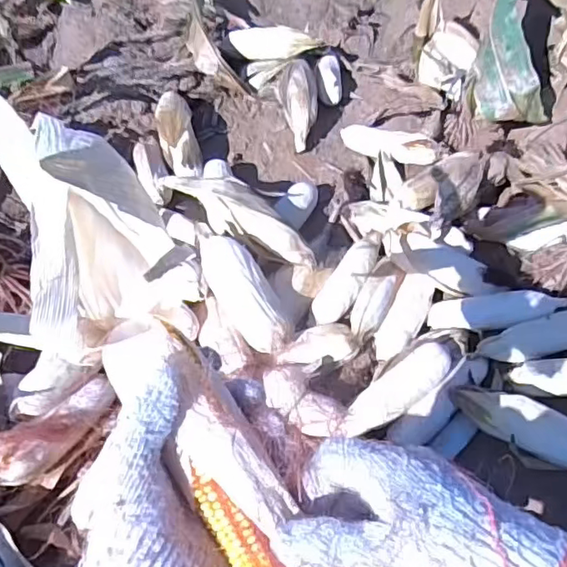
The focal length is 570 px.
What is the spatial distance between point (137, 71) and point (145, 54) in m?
0.152

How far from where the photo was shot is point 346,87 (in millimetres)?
1225

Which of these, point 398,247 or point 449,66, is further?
point 449,66

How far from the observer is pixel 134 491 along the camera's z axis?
0.280m

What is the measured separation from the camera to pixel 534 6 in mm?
1237

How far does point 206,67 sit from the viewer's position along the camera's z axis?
1.174 meters

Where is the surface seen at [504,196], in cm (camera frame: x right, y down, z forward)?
(40.3, -15.9, 104.6)

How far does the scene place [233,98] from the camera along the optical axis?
1.206 metres

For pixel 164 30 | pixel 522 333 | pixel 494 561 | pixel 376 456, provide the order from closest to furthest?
pixel 494 561, pixel 376 456, pixel 522 333, pixel 164 30

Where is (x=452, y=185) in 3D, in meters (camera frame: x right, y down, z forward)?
(0.275, -0.160, 0.936)

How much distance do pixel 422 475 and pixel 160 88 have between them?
42.32 inches

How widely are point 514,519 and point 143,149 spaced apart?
3.012 feet

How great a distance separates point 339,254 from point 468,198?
22.0 centimetres

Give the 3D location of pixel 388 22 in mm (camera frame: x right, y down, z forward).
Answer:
(250, -618, 1361)

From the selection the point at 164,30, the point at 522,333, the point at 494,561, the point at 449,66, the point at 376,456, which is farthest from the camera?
the point at 164,30

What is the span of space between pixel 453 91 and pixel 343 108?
0.237 metres

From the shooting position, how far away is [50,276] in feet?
0.798

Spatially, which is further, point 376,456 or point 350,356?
point 350,356

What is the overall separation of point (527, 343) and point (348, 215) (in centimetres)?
35.5

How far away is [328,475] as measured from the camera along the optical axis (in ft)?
1.019

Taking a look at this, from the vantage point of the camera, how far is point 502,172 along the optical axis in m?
0.993

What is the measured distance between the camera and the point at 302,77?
1.147m

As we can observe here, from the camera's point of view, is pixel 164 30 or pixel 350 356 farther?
pixel 164 30
